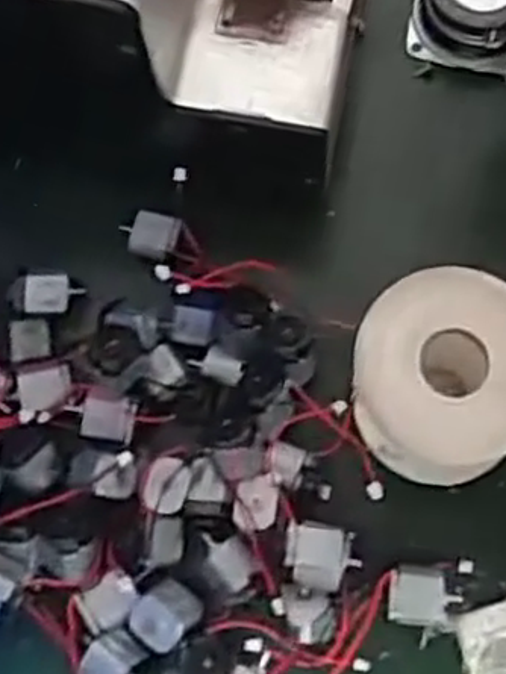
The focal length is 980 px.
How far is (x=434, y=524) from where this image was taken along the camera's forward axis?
36.9 cm

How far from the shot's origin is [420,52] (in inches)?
16.12

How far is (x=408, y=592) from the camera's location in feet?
1.153

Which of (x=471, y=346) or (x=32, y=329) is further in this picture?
(x=32, y=329)

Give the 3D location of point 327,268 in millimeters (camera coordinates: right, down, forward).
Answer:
(33, -30, 432)

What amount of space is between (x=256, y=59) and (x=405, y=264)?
13.7 cm

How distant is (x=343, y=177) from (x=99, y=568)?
18.5 centimetres

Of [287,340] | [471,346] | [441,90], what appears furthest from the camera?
[441,90]

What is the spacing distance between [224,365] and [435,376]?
0.282ft

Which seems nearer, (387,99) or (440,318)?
(440,318)

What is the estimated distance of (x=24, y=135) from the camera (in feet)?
1.386

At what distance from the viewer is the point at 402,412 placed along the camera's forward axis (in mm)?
318

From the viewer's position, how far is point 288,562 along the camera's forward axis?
1.097 feet

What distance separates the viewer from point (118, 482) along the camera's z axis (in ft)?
1.169

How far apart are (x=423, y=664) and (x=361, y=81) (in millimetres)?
231

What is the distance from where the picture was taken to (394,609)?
1.146 feet

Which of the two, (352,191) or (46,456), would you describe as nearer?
(46,456)

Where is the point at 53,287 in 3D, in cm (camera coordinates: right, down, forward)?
(-7.6, -2.0, 38.3)

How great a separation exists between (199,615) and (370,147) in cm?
20.0

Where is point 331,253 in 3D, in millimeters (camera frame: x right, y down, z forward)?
(35, -37, 433)

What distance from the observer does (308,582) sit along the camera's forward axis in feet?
1.119

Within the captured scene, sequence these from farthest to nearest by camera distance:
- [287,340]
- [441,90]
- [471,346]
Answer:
1. [441,90]
2. [287,340]
3. [471,346]

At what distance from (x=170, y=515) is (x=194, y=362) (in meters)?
0.056
